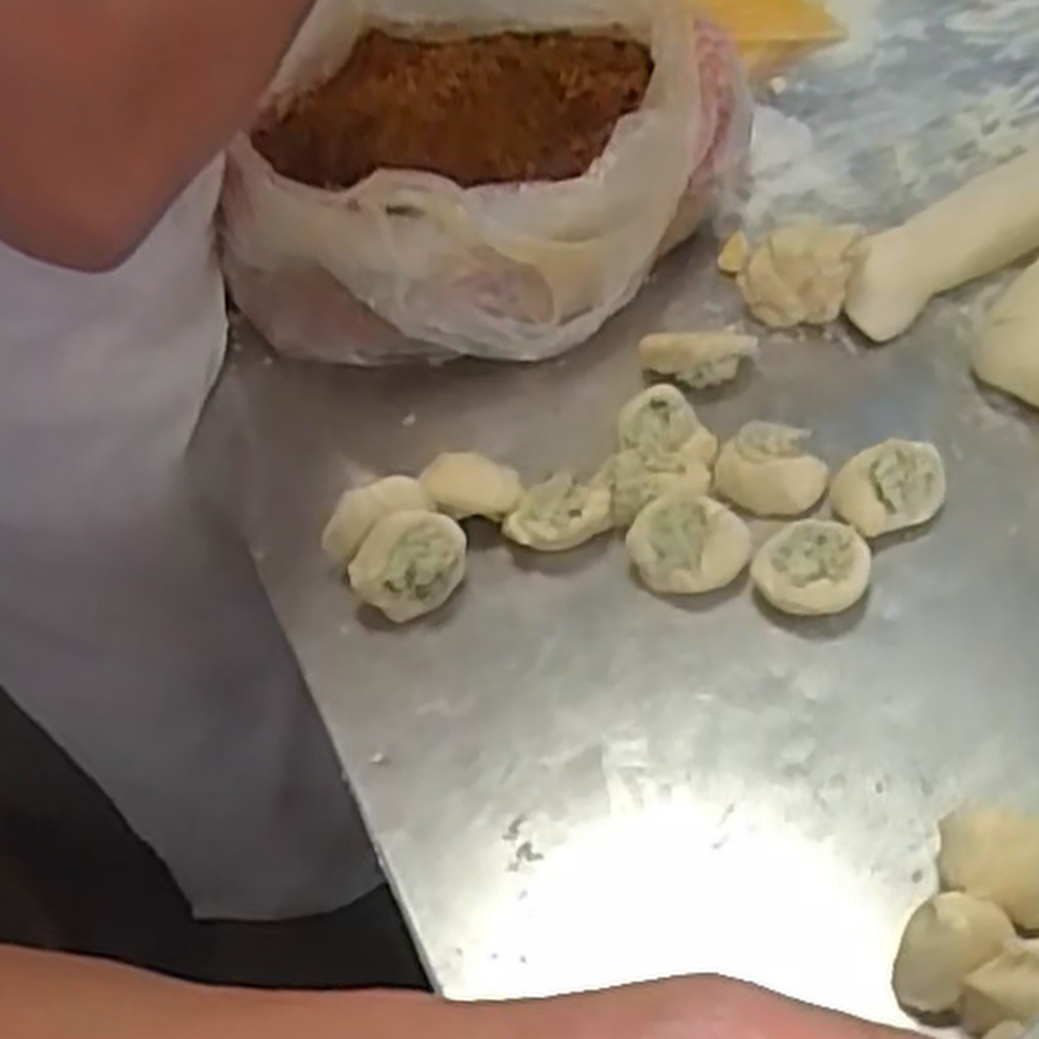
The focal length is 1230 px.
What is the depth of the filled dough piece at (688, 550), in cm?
57.9
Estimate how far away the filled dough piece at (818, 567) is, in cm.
57.1
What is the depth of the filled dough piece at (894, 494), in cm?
59.5
